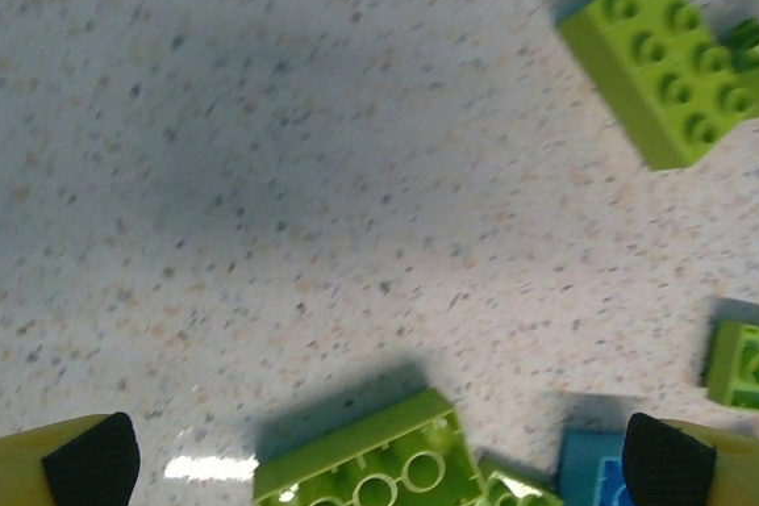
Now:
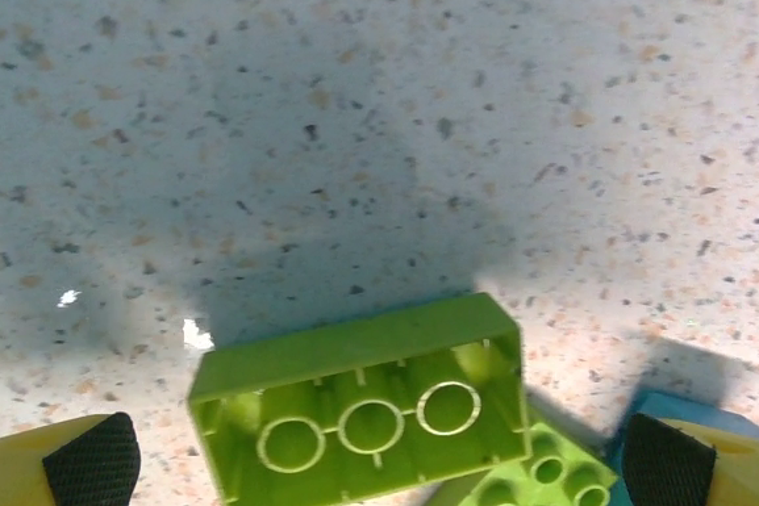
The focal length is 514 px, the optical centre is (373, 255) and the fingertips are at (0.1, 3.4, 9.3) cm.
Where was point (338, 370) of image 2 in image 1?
[346, 459]
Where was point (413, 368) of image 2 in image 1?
[396, 448]
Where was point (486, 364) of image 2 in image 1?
[444, 436]
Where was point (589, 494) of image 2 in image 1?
out of view
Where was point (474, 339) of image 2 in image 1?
[430, 420]
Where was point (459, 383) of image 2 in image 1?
[427, 452]
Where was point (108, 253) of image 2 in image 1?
[181, 412]
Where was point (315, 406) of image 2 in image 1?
[335, 489]
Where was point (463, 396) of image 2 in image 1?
[431, 461]
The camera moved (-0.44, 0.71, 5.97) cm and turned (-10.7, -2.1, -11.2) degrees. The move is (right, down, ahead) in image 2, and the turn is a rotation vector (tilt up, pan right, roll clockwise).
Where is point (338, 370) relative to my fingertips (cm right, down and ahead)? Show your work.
Same point in image 1: (346, 459)
Lens distortion: small, but the point shifts too little to triangulate reliably
Depth by eye ≈ 9.5 cm
Right of the camera = (x - centre x) · depth / focal length = (338 - 373) · 9.5 / 514 = -0.6 cm
Down from the camera = (y - centre y) · depth / focal length = (370 - 255) · 9.5 / 514 = 2.1 cm
From the fingertips = (right, down, depth) - fingertips = (-0.6, 2.1, 9.5) - (0.1, 3.4, 9.3) = (-0.7, -1.3, 0.2) cm
Would the fingertips close on that exact spot? maybe
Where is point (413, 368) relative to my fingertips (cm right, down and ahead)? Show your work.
Same point in image 1: (396, 448)
Lens distortion: small
Without the rotation = (396, 448) rotated by (10.7, 2.1, 11.2) degrees = (386, 348)
Parallax in x = 386 - 413 = -27 px
Pixels from centre = 386 - 373 = 13 px
Depth = (focal length · move right - pixels from centre · move ahead) / parallax = (514 · (-0.44) - 13 · 5.97) / (-27) = (-226.16 - 77.61) / (-27) = -303.77 / (-27) = 11.3 cm
Right of the camera = (x - centre x) · depth / focal length = (413 - 373) · 11.3 / 514 = 0.9 cm
Down from the camera = (y - centre y) · depth / focal length = (368 - 255) · 11.3 / 514 = 2.5 cm
From the fingertips = (right, down, depth) - fingertips = (0.9, 2.5, 11.3) - (0.1, 3.4, 9.3) = (0.8, -0.9, 2.0) cm
Would the fingertips close on that exact spot? no
